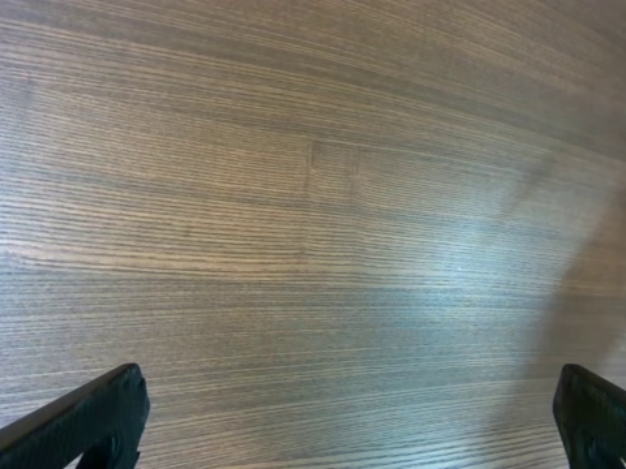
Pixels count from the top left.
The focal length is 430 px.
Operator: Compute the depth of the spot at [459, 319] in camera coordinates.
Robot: 343 mm
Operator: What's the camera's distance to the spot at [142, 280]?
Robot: 259 mm
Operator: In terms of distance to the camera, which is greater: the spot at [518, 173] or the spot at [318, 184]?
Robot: the spot at [518, 173]
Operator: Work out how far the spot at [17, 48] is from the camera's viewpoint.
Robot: 242 mm
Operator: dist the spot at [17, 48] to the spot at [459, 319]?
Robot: 343 mm
